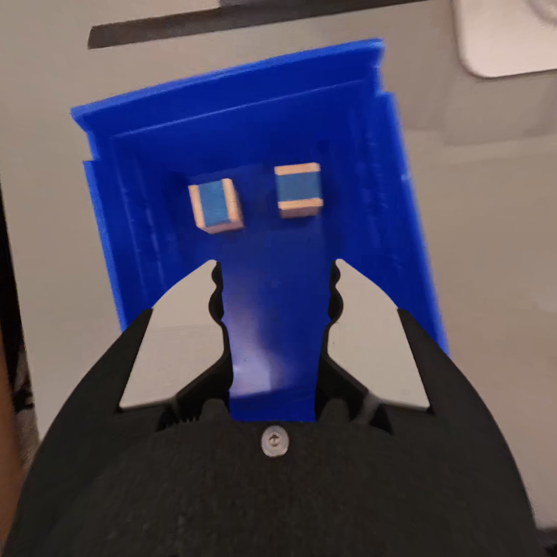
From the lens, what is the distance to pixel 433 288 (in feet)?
0.50

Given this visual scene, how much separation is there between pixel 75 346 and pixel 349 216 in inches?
13.21

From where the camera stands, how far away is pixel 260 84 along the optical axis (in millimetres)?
165

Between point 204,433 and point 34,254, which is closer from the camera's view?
point 204,433

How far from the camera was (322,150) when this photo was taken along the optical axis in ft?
0.82

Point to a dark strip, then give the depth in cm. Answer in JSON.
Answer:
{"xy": [238, 18], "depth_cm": 25.4}

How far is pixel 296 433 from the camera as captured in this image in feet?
0.16

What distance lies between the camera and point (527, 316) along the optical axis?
9.87 inches

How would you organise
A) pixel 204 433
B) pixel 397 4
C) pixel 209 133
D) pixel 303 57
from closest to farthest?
pixel 204 433 < pixel 303 57 < pixel 209 133 < pixel 397 4

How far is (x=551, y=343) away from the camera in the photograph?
0.822 feet

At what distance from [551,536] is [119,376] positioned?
55.9cm

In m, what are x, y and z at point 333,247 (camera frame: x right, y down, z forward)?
(0.059, -0.033, 0.253)

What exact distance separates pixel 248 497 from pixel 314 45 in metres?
0.36

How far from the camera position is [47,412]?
0.870ft

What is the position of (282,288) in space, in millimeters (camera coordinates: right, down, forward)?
(5, 11, 255)

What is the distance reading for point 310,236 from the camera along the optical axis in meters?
0.25

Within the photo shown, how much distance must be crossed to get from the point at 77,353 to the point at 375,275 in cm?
33.3

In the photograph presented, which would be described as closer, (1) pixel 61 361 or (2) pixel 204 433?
(2) pixel 204 433

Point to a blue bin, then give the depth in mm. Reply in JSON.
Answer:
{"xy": [392, 211], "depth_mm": 171}
